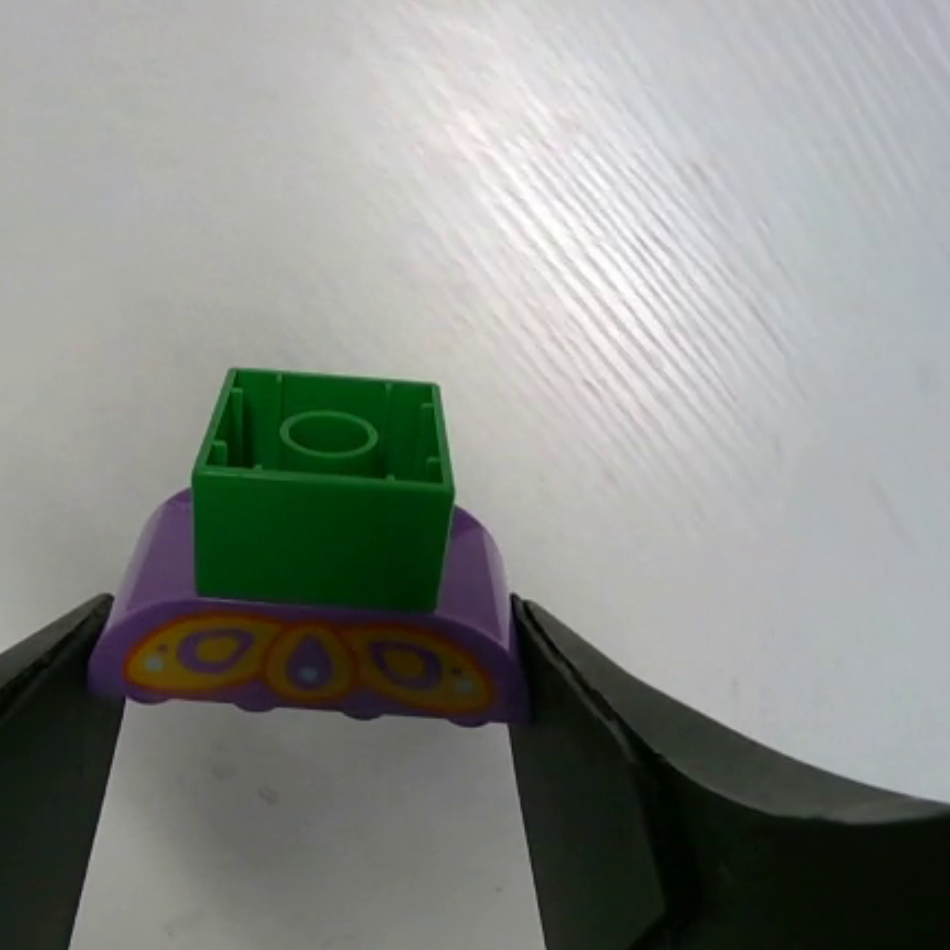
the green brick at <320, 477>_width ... 3.2 centimetres
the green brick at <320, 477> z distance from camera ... 10.4 centimetres
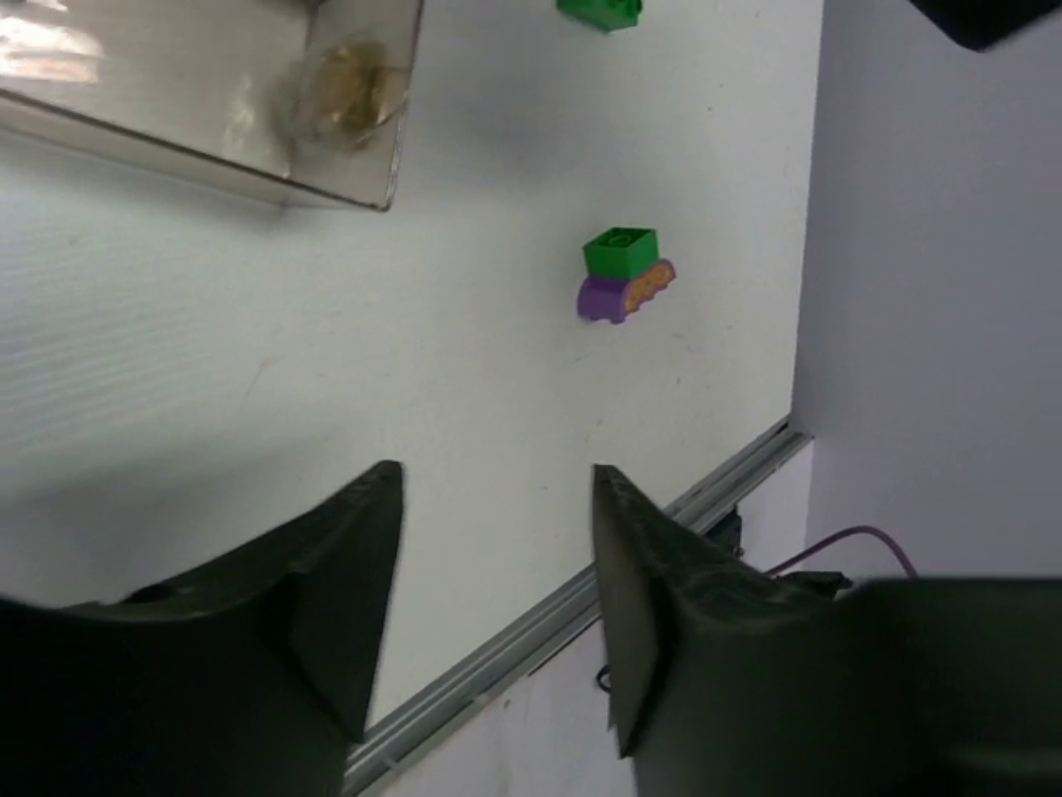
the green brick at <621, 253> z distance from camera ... 37.3 centimetres
